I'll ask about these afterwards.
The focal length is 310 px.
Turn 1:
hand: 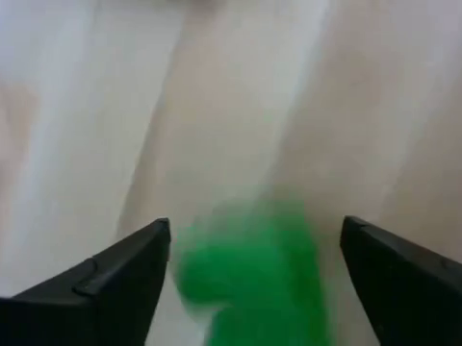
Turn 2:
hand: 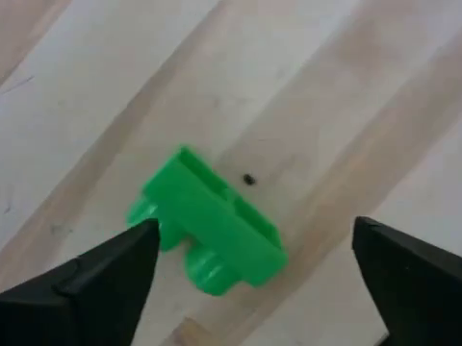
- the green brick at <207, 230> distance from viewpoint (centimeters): 11
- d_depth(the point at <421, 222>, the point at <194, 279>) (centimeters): 3
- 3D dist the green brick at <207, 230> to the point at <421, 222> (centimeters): 11
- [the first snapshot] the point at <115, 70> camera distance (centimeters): 10
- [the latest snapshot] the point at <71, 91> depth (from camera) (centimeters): 13
